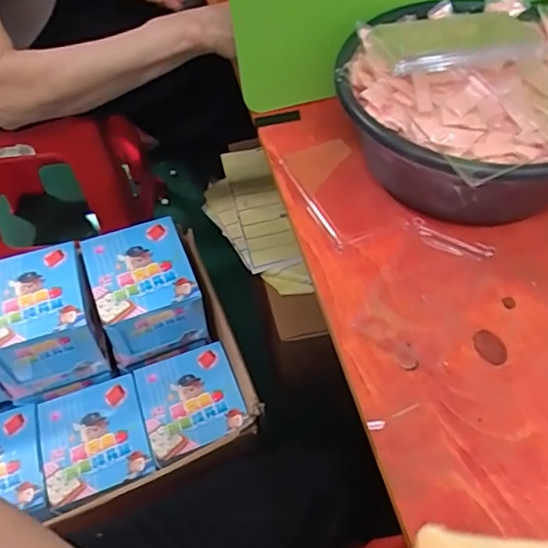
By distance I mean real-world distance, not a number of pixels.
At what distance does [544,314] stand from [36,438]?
698 millimetres

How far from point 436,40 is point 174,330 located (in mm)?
546

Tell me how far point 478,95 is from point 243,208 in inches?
24.70

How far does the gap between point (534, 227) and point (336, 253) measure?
0.620ft

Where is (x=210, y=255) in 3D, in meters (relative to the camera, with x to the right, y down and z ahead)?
(-0.159, -0.045, 1.393)

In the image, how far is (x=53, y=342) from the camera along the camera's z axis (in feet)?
2.500

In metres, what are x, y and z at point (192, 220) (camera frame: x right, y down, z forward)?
(-0.206, -0.136, 1.407)

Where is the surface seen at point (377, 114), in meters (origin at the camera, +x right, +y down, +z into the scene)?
(0.091, -0.140, 0.477)

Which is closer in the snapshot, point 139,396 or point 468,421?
point 468,421

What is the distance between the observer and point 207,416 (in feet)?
2.638

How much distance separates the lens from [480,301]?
458 millimetres

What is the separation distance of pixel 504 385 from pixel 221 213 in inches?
28.97

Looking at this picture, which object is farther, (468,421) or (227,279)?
(227,279)

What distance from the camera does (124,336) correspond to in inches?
31.94

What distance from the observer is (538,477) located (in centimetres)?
37.2

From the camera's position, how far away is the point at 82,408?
0.834m

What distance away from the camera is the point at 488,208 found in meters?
0.480

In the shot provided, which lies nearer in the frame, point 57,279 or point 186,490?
point 186,490

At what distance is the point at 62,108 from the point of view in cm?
61.7

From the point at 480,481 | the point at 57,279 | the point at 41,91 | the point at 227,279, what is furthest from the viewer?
the point at 227,279

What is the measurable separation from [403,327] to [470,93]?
0.222 metres

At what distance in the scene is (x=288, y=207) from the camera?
1.759ft

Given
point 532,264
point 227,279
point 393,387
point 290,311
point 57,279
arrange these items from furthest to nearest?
point 227,279 > point 290,311 > point 57,279 > point 532,264 > point 393,387
